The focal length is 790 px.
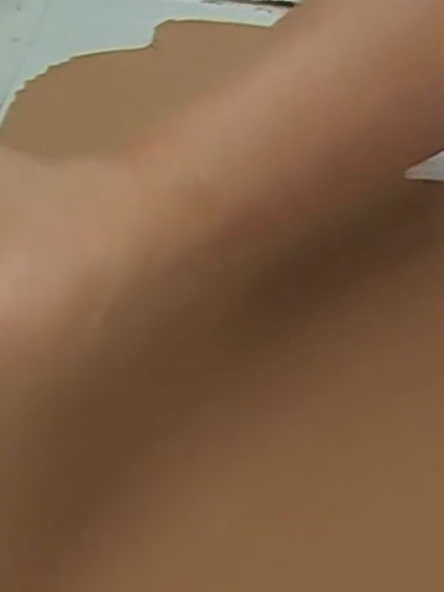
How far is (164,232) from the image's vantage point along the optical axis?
0.202m

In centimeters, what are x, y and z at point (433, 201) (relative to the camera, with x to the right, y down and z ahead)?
(9.0, -4.1, 34.7)

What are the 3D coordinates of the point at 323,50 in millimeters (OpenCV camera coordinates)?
(32, -77, 247)

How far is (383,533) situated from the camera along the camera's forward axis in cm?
27.2

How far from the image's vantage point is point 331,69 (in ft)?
0.809

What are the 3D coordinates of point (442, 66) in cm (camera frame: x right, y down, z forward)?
(7.4, -7.8, 26.9)

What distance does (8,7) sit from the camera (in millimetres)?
419

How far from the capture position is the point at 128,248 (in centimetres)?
19.0

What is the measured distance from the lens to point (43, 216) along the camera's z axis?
17.0 centimetres

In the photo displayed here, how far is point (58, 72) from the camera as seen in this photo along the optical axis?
1.272 feet

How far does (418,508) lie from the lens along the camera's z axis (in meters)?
0.280

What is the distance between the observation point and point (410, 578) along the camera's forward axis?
26.5 centimetres
